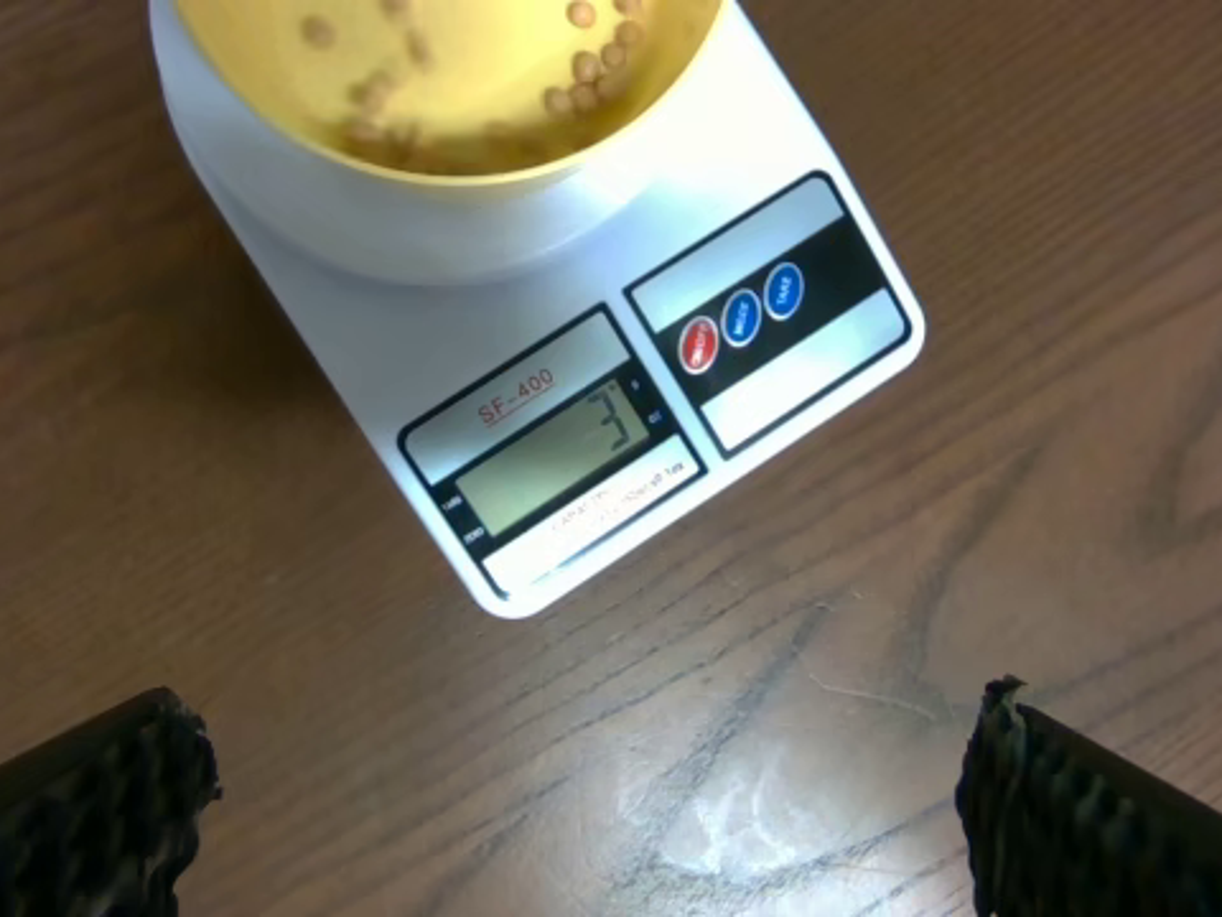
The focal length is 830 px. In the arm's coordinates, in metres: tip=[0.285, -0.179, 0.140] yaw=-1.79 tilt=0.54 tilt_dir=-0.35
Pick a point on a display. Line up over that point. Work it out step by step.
Display: at (553, 457)
Where the gripper would land: (548, 612)
Error right in the image ≈ 0.000 m
Error up in the image ≈ 0.044 m
Image right, in the arm's axes = (cos(yaw), sin(yaw)) = (cos(-1.79), sin(-1.79)) = (-0.217, -0.976)
Image up, in the arm's axes = (-sin(yaw), cos(yaw)) = (0.976, -0.217)
Move = error right × image right + error up × image up = 0.000 × (-0.217, -0.976) + 0.044 × (0.976, -0.217) = (0.043, -0.010) m
Target = tip + move = (0.285, -0.179) + (0.043, -0.010) = (0.328, -0.189) m
Distance to move = √(0.043² + (-0.010)²) = 0.044 m
Lined up before moving (within 0.02 m)? 0.044 ≥ 0.02, so no
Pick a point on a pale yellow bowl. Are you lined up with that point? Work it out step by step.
Pale yellow bowl: at (451, 92)
Where the gripper would land: (548, 612)
Error right in the image ≈ -0.026 m
Error up in the image ≈ 0.129 m
Image right, in the arm's axes = (cos(yaw), sin(yaw)) = (cos(-1.79), sin(-1.79)) = (-0.217, -0.976)
Image up, in the arm's axes = (-sin(yaw), cos(yaw)) = (0.976, -0.217)
Move = error right × image right + error up × image up = -0.026 × (-0.217, -0.976) + 0.129 × (0.976, -0.217) = (0.132, -0.003) m
Target = tip + move = (0.285, -0.179) + (0.132, -0.003) = (0.417, -0.182) m
Distance to move = √(0.132² + (-0.003)²) = 0.132 m
Lined up (within 0.02 m)? 0.132 ≥ 0.02, so no
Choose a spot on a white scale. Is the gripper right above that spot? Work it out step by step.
White scale: at (617, 329)
Where the gripper would land: (548, 612)
Error right in the image ≈ 0.017 m
Error up in the image ≈ 0.079 m
Image right, in the arm's axes = (cos(yaw), sin(yaw)) = (cos(-1.79), sin(-1.79)) = (-0.217, -0.976)
Image up, in the arm's axes = (-sin(yaw), cos(yaw)) = (0.976, -0.217)
Move = error right × image right + error up × image up = 0.017 × (-0.217, -0.976) + 0.079 × (0.976, -0.217) = (0.073, -0.034) m
Target = tip + move = (0.285, -0.179) + (0.073, -0.034) = (0.358, -0.213) m
Distance to move = √(0.073² + (-0.034)²) = 0.081 m
Lined up (within 0.02 m)? 0.081 ≥ 0.02, so no
